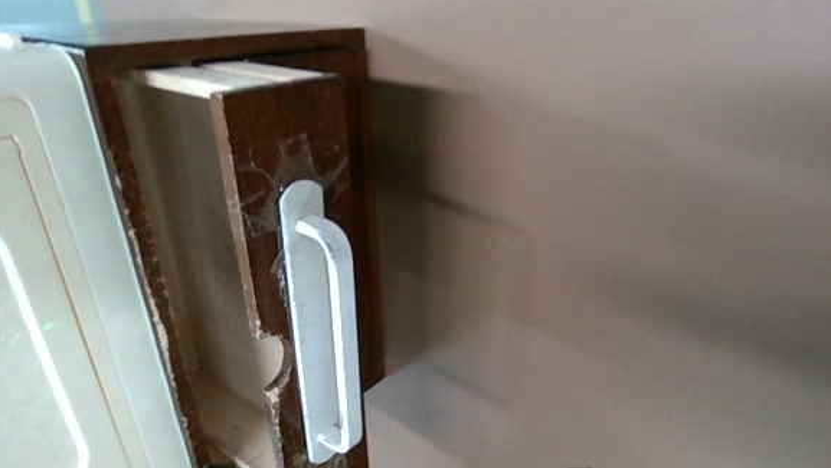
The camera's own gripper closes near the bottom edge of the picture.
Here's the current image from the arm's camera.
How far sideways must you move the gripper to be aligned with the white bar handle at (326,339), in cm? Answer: 5.8 left
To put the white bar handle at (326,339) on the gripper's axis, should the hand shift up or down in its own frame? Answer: down
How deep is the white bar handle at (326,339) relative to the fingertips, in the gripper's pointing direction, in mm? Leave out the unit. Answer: 191
